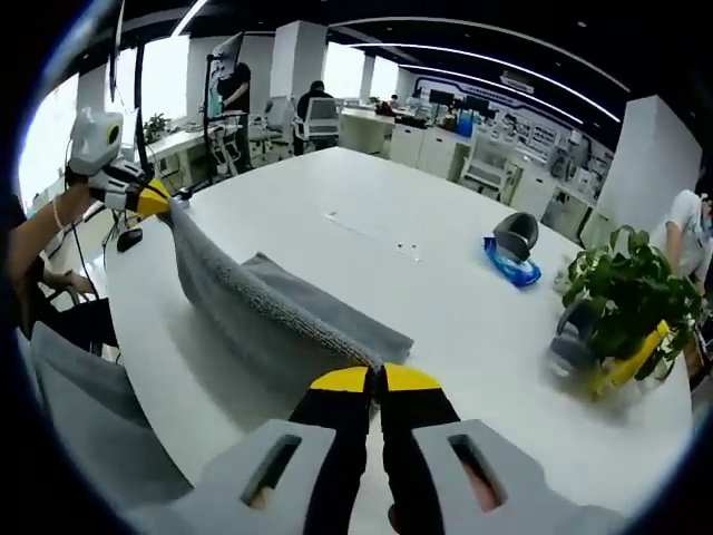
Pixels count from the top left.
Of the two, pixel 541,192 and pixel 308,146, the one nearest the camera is pixel 541,192.
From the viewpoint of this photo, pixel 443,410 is 6.5 centimeters away.
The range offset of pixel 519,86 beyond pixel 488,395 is 372.0 centimeters.
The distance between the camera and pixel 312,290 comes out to 38.8 centimeters.
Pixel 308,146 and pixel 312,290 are 302.4 centimeters apart.
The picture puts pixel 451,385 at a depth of 28.9 centimeters.
